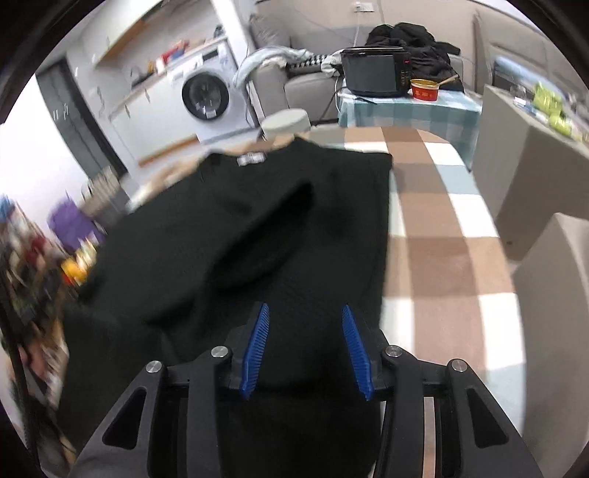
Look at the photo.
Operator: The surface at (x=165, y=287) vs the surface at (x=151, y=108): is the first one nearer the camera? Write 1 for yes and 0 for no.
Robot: 1
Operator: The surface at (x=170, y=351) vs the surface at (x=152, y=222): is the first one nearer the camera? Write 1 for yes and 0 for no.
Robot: 1
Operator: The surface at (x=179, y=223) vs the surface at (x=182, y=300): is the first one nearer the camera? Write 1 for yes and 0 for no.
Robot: 0
